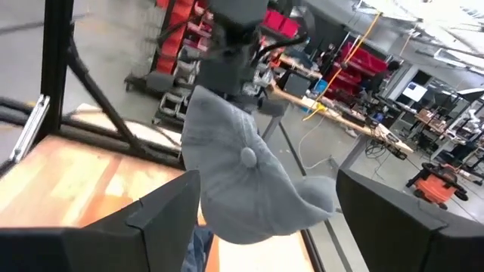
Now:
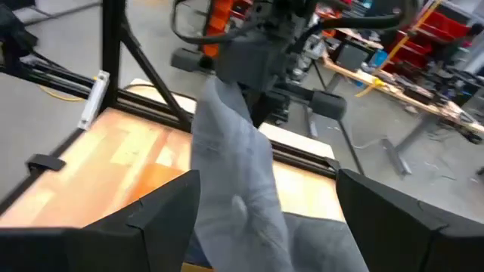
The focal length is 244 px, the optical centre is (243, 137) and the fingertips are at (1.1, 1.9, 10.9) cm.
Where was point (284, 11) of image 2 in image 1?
[237, 43]
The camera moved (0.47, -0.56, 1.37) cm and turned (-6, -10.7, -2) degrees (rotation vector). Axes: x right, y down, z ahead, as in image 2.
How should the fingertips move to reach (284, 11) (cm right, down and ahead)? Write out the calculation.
In image 1: (237, 43)
Lens distortion: small
Without the rotation = (237, 43) rotated by (6, 10.7, 2) degrees = (288, 11)
Disparity in x = 288 - 284 = 4 px, too small to triangulate
Estimated depth ≈ 20.2 cm
Right of the camera = (x - centre x) · depth / focal length = (284 - 243) · 20.2 / 244 = 3.4 cm
Down from the camera = (y - centre y) · depth / focal length = (11 - 137) · 20.2 / 244 = -10.4 cm
From the fingertips = (right, down, depth) - fingertips = (3.4, -10.4, 20.2) - (1.1, 1.9, 10.9) = (2.3, -12.3, 9.3) cm
Between the fingers? no
